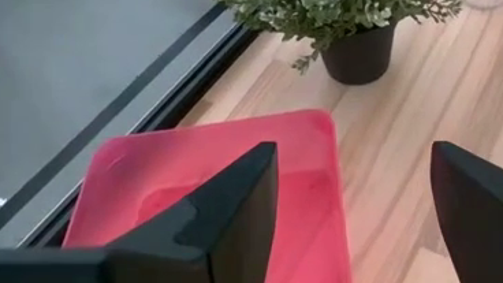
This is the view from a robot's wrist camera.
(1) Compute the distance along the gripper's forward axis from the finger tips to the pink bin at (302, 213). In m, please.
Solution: approximately 0.208 meters
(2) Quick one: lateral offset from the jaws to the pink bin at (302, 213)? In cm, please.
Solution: left: 2.2 centimeters
